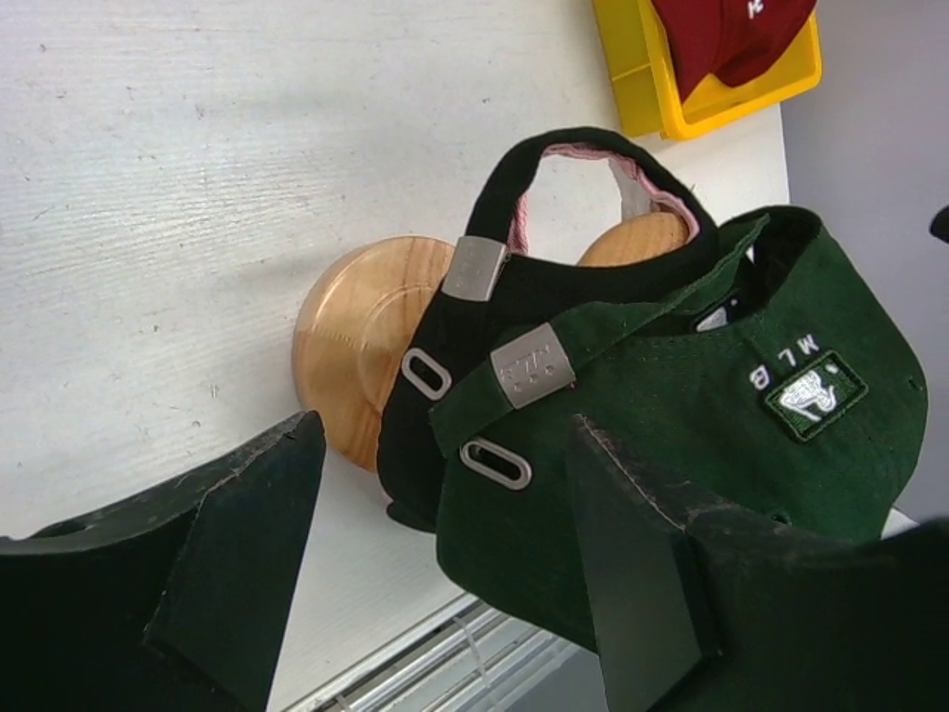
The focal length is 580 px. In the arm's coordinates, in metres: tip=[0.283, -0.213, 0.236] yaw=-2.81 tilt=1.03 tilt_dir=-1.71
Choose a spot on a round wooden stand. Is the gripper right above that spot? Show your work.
Round wooden stand: at (344, 349)
Where the gripper would land: (224, 385)
Offset right in the picture ≈ 0.062 m
Offset up in the picture ≈ 0.021 m
Picture right, in the arm's axes = (cos(yaw), sin(yaw)) = (cos(-2.81), sin(-2.81)) = (-0.946, -0.326)
Picture up, in the arm's axes = (-sin(yaw), cos(yaw)) = (0.326, -0.946)
Move = offset right × picture right + offset up × picture up = 0.062 × (-0.946, -0.326) + 0.021 × (0.326, -0.946) = (-0.052, -0.040) m
Goal = tip + move = (0.283, -0.213) + (-0.052, -0.040) = (0.231, -0.253) m
Length of the move = √((-0.052)² + (-0.040)²) = 0.066 m
Lined up (within 0.02 m)? 0.066 ≥ 0.02, so no
